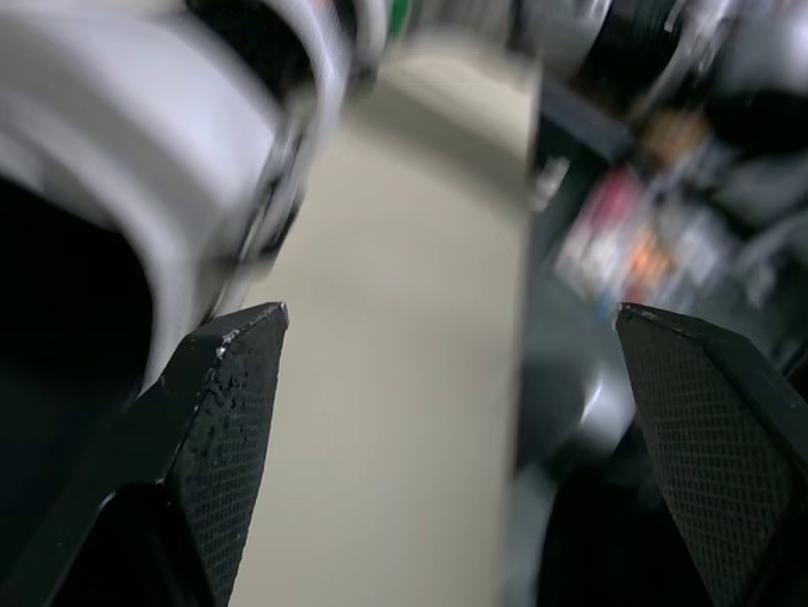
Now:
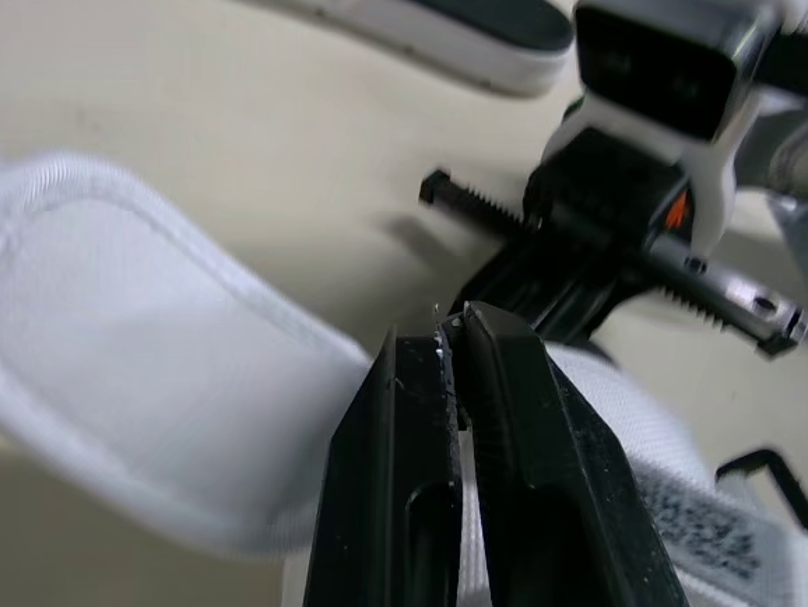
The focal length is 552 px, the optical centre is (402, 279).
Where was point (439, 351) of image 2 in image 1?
on the gripper
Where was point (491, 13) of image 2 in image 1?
out of view
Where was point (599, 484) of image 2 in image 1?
on the gripper
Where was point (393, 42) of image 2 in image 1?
out of view
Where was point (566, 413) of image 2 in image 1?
on the gripper
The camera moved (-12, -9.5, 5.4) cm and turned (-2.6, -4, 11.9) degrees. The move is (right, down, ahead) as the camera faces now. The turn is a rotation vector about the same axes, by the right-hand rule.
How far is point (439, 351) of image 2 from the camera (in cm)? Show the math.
In image 1: it moves with the camera, so can't triangulate
Depth by eye ~ 7.5 cm
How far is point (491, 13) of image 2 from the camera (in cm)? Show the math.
In image 1: out of view, so can't triangulate
Depth by eye ~ 29.4 cm
